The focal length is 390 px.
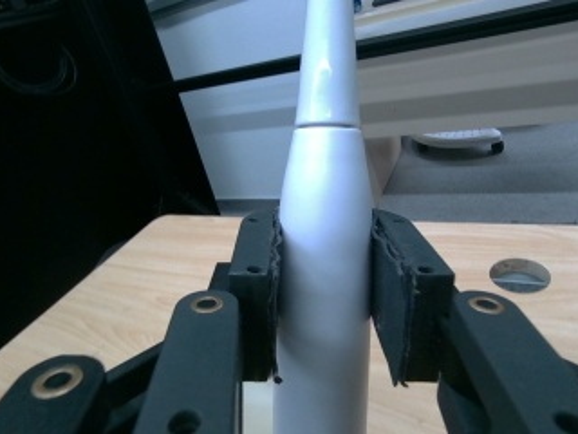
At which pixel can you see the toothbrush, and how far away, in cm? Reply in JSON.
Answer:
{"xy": [324, 272], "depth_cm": 9.2}

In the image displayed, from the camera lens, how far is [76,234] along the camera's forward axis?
4.314 ft

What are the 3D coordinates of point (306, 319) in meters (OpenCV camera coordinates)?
(0.004, 0.024, 0.093)

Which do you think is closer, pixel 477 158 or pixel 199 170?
pixel 199 170

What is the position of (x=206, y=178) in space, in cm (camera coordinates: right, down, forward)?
(-32.7, -15.5, 156.5)

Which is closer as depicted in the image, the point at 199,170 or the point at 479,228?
the point at 479,228

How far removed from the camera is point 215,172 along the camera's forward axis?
1745 mm

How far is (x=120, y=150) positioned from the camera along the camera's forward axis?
143.7 cm

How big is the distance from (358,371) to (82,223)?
1428 millimetres

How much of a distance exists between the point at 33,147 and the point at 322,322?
1362 mm

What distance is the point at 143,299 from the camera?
483 millimetres

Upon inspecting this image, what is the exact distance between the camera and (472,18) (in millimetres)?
863

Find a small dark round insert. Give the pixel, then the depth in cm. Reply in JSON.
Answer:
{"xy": [519, 273], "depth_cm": 36.7}

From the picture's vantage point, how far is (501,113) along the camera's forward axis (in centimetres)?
121.9

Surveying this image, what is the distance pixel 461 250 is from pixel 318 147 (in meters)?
0.368

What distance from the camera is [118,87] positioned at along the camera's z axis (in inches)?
51.09

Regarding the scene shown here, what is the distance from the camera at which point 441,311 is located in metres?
0.075

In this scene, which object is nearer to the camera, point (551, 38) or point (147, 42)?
point (551, 38)

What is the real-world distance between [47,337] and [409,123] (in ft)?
4.021
